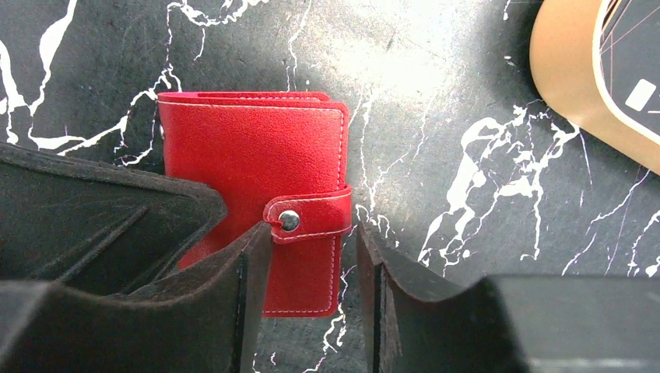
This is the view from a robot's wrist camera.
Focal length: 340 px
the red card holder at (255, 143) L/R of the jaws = Left
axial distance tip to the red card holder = 2.2 cm
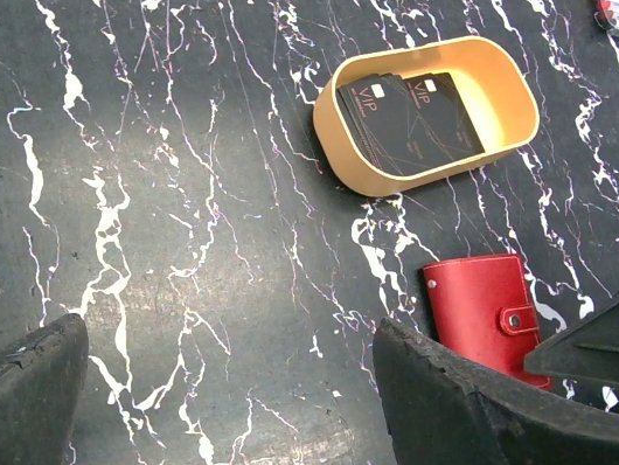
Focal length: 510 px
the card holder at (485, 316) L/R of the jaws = Right
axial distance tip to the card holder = 12.8 cm
